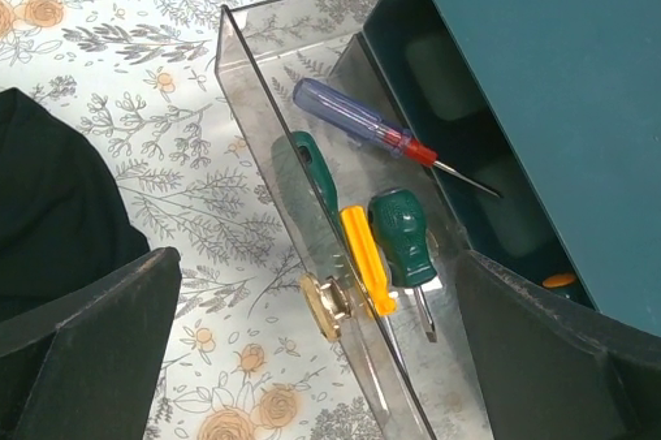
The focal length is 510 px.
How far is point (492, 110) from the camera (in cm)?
28.9
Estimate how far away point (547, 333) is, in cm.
9.0
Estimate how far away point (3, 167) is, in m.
0.32
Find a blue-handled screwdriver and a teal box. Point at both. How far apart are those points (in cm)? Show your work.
Blue-handled screwdriver: pixel (351, 115), depth ≈ 33.0 cm
Teal box: pixel (593, 78), depth ≈ 32.1 cm
Gap in the image plane ≈ 15.5 cm
Depth gap = 33.0 - 32.1 = 0.9 cm
Total distance = √(gap in the image plane² + depth gap²) = √(15.5² + 0.9²) = 15.5 cm
